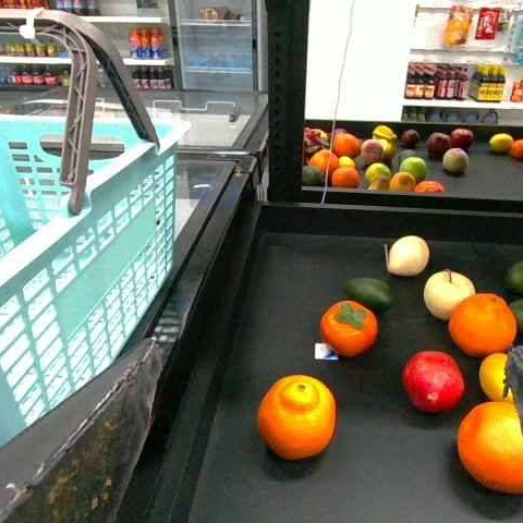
tool tip to the teal basket at pixel (50, 288)	9.9in
